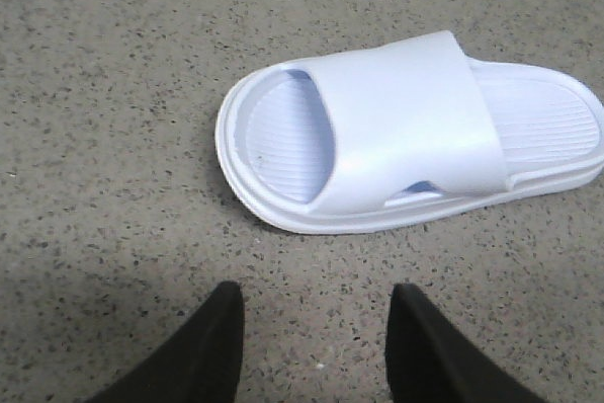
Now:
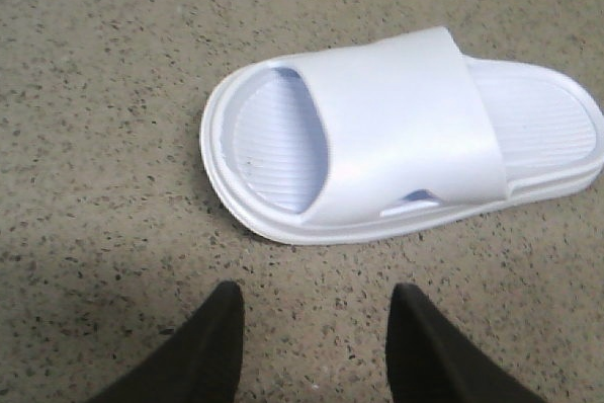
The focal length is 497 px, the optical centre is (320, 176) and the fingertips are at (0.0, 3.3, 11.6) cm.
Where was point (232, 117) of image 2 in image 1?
[245, 116]
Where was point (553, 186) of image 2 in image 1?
[557, 180]
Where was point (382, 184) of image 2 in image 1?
[386, 176]
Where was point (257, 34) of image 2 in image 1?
[272, 41]
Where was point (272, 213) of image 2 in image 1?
[282, 202]
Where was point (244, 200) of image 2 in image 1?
[255, 192]
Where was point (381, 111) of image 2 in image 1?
[386, 109]
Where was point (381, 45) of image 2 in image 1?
[388, 47]
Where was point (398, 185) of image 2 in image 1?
[401, 177]
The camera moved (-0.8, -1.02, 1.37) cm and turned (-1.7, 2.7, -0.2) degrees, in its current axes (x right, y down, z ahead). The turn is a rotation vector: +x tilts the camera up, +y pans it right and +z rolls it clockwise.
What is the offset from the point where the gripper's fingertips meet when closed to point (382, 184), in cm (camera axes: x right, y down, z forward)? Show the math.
Same point in image 1: (386, 176)
Lens distortion: small
Without the rotation = (386, 176) rotated by (1.7, -2.7, 0.2) degrees = (362, 161)
Shift in y = 161 - 184 = -23 px
Pixels from centre = 161 - 176 = -15 px
Depth = (focal length · move down - pixels from centre · move ahead) / shift = (497 · (-1.02) - (-15) · 1.37) / (-23) = (-506.94 - (-20.55)) / (-23) = -486.39 / (-23) = 21.1 cm
Right of the camera = (x - centre x) · depth / focal length = (382 - 320) · 21.1 / 497 = 2.6 cm
Down from the camera = (y - centre y) · depth / focal length = (184 - 176) · 21.1 / 497 = 0.3 cm
Offset = (right, down, depth) - fingertips = (2.6, 0.3, 21.1) - (0.0, 3.3, 11.6) = (2.6, -3.0, 9.5) cm
Would the fingertips close on that exact spot? no
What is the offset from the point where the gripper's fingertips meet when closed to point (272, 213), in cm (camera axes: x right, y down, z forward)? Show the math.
Same point in image 1: (282, 202)
Lens distortion: small
Without the rotation = (282, 202) rotated by (1.7, -2.7, 0.2) degrees = (258, 187)
Shift in y = 187 - 213 = -26 px
Pixels from centre = 187 - 176 = 11 px
Depth = (focal length · move down - pixels from centre · move ahead) / shift = (497 · (-1.02) - 11 · 1.37) / (-26) = (-506.94 - 15.07) / (-26) = -522.01 / (-26) = 20.1 cm
Right of the camera = (x - centre x) · depth / focal length = (272 - 320) · 20.1 / 497 = -1.9 cm
Down from the camera = (y - centre y) · depth / focal length = (213 - 176) · 20.1 / 497 = 1.5 cm
Offset = (right, down, depth) - fingertips = (-1.9, 1.5, 20.1) - (0.0, 3.3, 11.6) = (-1.9, -1.8, 8.5) cm
Would the fingertips close on that exact spot? no
